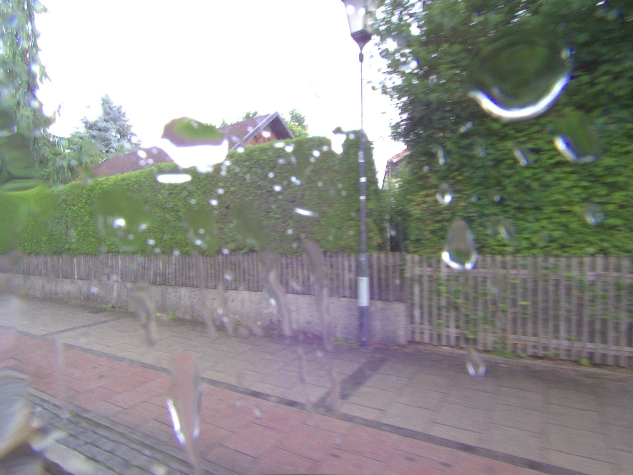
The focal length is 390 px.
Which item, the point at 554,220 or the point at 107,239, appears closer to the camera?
the point at 554,220

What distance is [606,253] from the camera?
12.4ft

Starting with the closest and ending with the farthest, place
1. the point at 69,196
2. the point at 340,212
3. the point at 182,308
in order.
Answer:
the point at 340,212, the point at 182,308, the point at 69,196

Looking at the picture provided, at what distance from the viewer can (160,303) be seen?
22.6 ft

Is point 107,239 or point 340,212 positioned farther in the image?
point 107,239

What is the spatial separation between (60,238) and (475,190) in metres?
8.98

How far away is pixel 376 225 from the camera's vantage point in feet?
17.2

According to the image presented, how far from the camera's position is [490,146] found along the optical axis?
4.16 m

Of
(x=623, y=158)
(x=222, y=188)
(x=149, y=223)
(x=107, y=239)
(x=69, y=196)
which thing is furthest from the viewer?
(x=69, y=196)

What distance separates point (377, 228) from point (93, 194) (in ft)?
21.3

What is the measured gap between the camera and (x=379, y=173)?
5.88 metres

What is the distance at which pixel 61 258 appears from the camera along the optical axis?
9.01 meters

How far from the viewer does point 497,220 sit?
4.15 meters

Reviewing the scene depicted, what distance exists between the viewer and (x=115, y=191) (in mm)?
7679

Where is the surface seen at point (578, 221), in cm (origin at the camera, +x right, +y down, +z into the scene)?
(250, -15, 384)

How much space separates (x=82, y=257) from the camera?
847cm

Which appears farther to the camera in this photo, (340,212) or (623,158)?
(340,212)

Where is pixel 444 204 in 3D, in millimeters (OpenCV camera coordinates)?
(1403, -353, 4364)

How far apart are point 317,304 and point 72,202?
6719 millimetres

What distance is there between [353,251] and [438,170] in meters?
1.38

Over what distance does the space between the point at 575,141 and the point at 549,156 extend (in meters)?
0.24

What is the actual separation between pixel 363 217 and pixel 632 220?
8.35 feet

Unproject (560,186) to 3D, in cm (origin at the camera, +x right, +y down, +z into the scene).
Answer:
(238, -48, 391)
